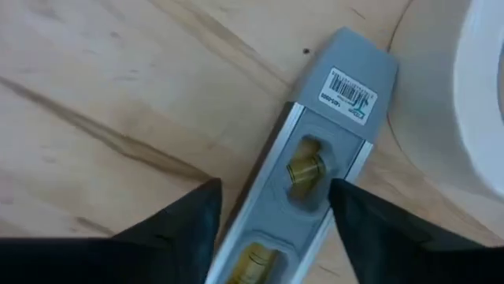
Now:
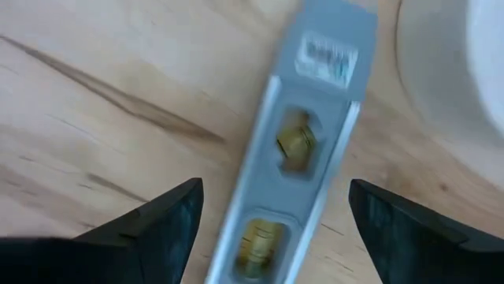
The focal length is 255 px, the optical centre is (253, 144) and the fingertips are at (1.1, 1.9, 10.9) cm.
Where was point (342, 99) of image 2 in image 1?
[358, 135]
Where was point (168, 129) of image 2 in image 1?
[165, 172]
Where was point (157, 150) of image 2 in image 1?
[152, 192]
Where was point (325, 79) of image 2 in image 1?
[345, 113]
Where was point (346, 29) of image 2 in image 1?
[368, 69]
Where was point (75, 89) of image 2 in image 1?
[70, 131]
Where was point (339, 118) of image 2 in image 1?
[352, 151]
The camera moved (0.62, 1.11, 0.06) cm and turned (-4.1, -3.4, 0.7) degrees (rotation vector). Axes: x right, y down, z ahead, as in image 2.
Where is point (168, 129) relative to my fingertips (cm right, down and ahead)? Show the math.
Match in image 1: (165, 172)
Lens distortion: small
Corrected for the turn = (165, 172) rotated by (4.1, 3.4, -0.7) degrees = (182, 154)
Parallax in y = 154 − 129 = 25 px
Pixels from centre = 154 − 144 = 10 px
Depth = (focal length × move down − pixels from centre × move ahead) / parallax = (255 × 1.11 − 10 × 0.06) / 25 = (283.05 − 0.6) / 25 = 282.45 / 25 = 11.3 cm
Right of the camera = (x − centre x) × depth / focal length = (168 − 253) × 11.3 / 255 = -3.8 cm
Down from the camera = (y − centre y) × depth / focal length = (129 − 144) × 11.3 / 255 = -0.7 cm
From the fingertips = (right, down, depth) − fingertips = (-3.8, -0.7, 11.3) − (1.1, 1.9, 10.9) = (-4.9, -2.6, 0.4) cm
Between the fingers? no
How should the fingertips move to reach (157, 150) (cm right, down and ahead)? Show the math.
Match in image 1: (152, 192)
Lens distortion: small
Corrected for the turn = (152, 192) rotated by (4.1, 3.4, -0.7) degrees = (171, 174)
Parallax in y = 174 − 150 = 24 px
Pixels from centre = 174 − 144 = 30 px
Depth = (focal length × move down − pixels from centre × move ahead) / parallax = (255 × 1.11 − 30 × 0.06) / 24 = (283.05 − 1.8) / 24 = 281.25 / 24 = 11.7 cm
Right of the camera = (x − centre x) × depth / focal length = (157 − 253) × 11.7 / 255 = -4.4 cm
Down from the camera = (y − centre y) × depth / focal length = (150 − 144) × 11.7 / 255 = 0.3 cm
From the fingertips = (right, down, depth) − fingertips = (-4.4, 0.3, 11.7) − (1.1, 1.9, 10.9) = (-5.5, -1.6, 0.8) cm
Between the fingers? no
